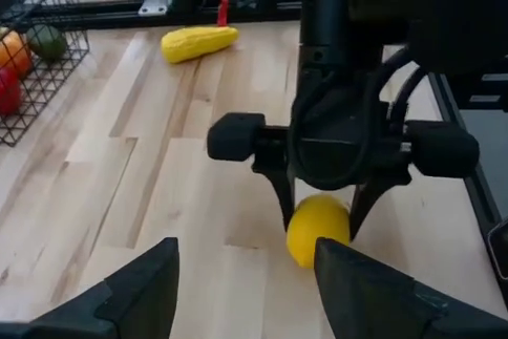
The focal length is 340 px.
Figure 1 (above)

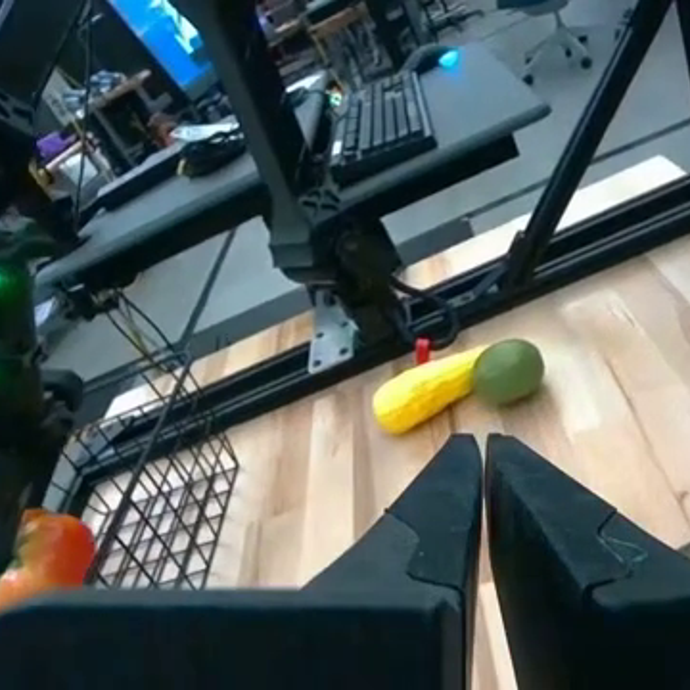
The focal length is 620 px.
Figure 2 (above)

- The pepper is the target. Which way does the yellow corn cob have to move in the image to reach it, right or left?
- left
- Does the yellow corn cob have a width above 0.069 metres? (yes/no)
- no
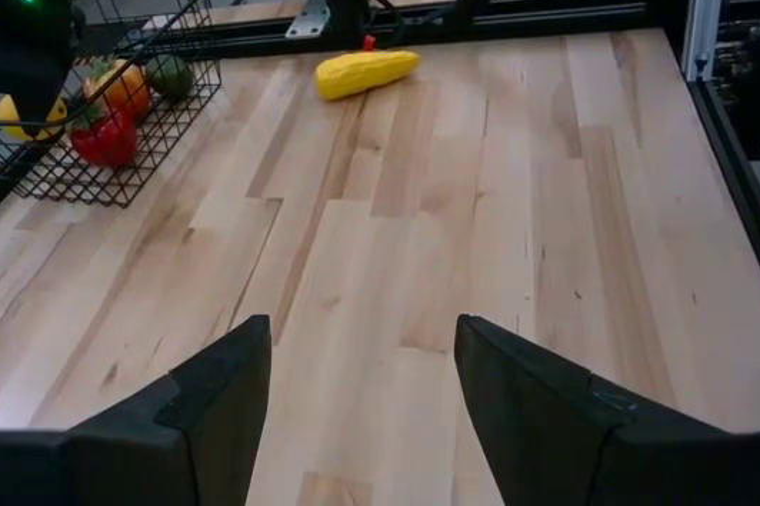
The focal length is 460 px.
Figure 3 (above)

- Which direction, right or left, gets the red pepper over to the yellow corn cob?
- right
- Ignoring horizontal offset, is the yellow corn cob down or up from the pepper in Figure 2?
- up
